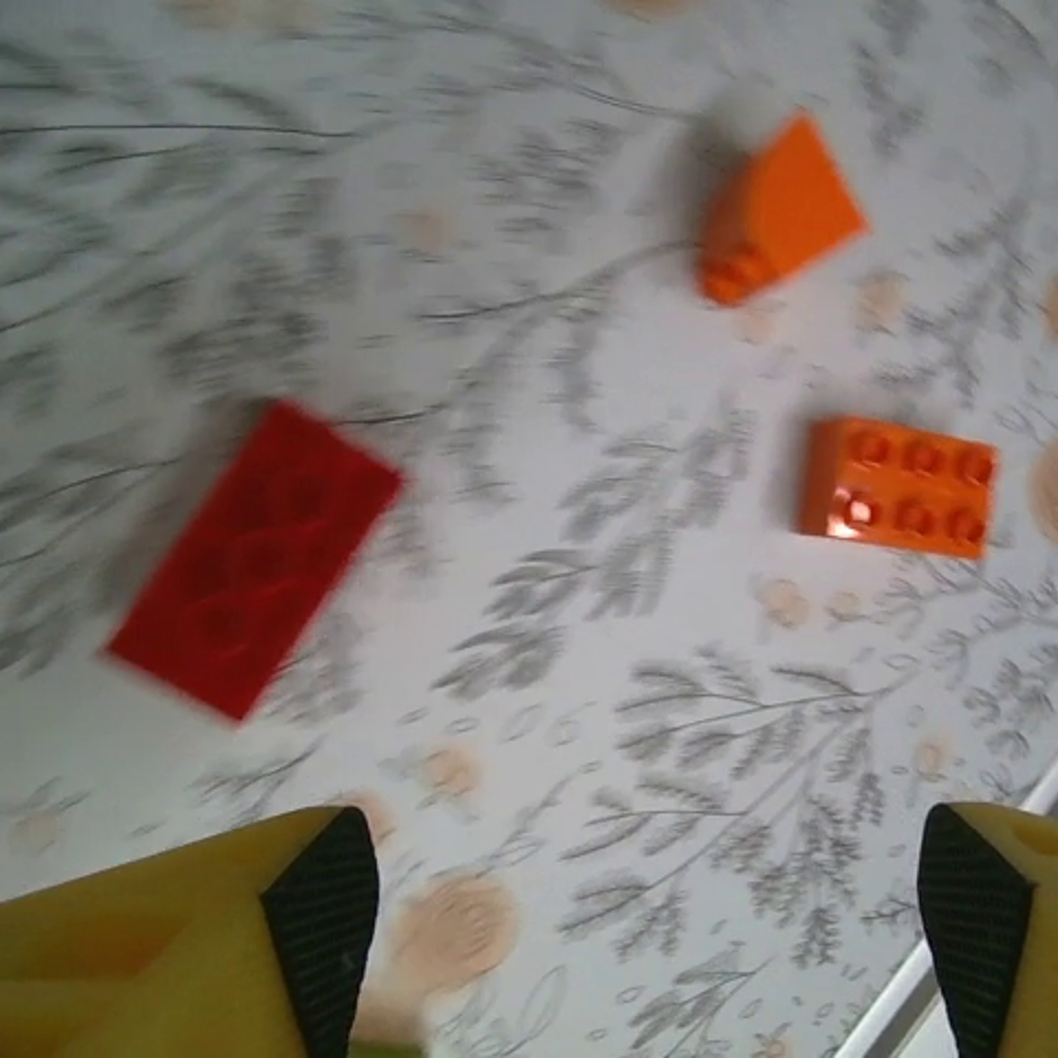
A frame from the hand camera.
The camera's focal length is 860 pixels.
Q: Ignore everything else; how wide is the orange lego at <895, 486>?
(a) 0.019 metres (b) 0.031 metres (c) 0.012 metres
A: (b) 0.031 metres
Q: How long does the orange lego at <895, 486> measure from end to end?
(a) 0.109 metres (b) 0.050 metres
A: (b) 0.050 metres
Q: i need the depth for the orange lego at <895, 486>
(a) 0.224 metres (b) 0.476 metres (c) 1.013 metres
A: (a) 0.224 metres
